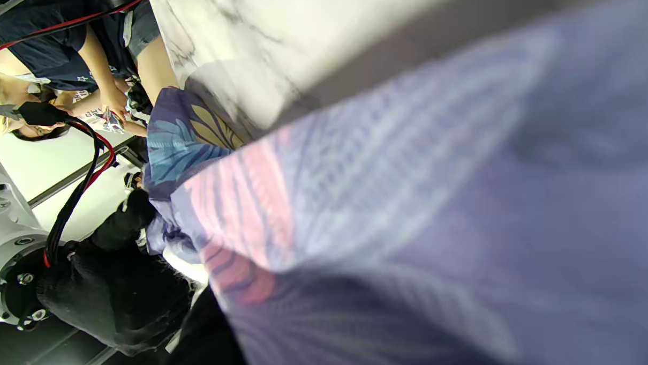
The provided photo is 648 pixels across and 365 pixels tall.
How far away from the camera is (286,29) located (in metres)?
0.107

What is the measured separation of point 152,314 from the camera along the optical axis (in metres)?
0.210

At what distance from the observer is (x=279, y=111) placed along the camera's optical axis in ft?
0.506

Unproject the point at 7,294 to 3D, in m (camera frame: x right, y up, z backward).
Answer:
(-0.239, -0.084, -0.205)

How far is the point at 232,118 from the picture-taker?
217mm

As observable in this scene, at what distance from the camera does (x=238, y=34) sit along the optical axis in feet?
0.449

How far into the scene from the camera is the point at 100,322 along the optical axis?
0.666ft

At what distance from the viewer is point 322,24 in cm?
9.2

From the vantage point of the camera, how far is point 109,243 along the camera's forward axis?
8.68 inches

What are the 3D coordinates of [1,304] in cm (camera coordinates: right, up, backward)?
(-24.5, -9.2, -20.5)

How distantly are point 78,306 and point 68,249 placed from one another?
5.3 cm

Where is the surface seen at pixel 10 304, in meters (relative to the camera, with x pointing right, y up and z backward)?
(-0.239, -0.093, -0.206)

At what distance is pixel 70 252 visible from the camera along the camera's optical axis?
0.747 ft
